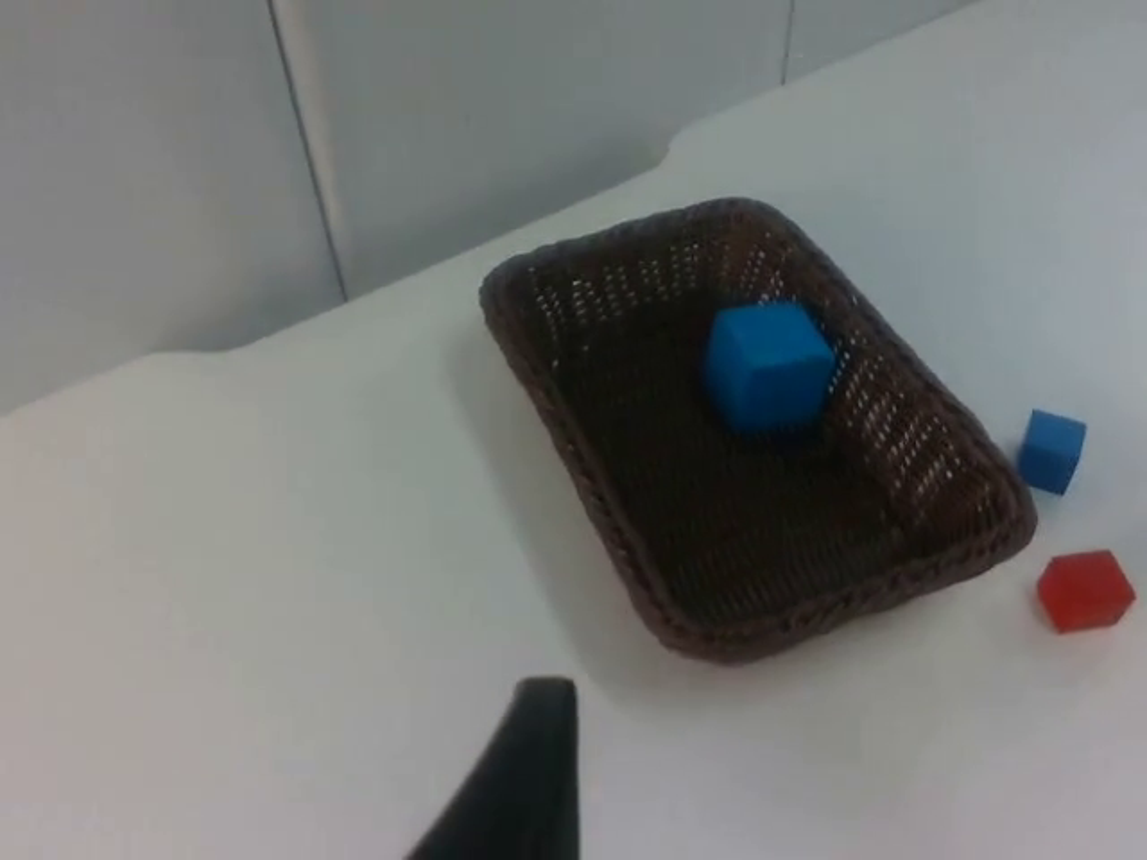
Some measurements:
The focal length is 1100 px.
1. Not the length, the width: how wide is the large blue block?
0.075 metres.
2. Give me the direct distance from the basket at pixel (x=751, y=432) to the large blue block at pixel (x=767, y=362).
0.050 metres.
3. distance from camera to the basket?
0.603 metres.
